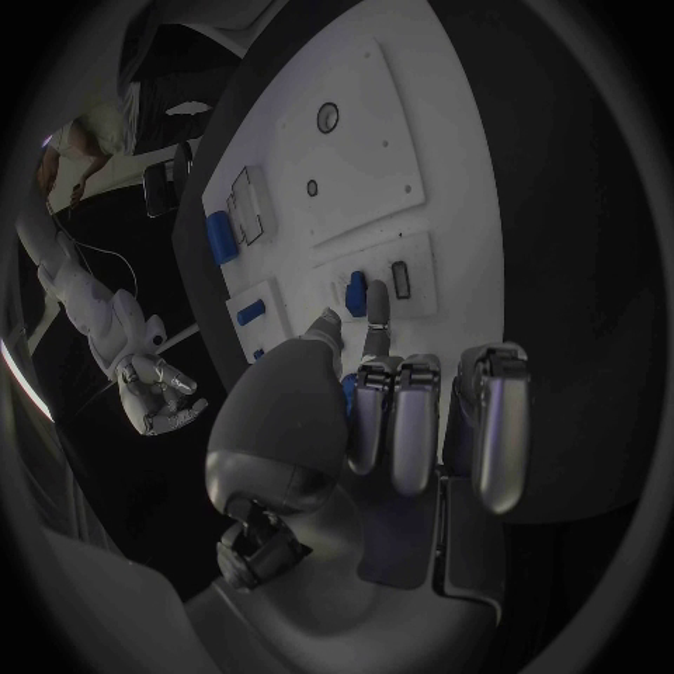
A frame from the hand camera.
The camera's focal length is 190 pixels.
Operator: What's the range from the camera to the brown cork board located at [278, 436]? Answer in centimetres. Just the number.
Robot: Brown cork board not visible
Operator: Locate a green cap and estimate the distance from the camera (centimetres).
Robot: Green cap not found
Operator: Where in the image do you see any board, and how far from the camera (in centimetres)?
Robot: [419, 282], 13 cm
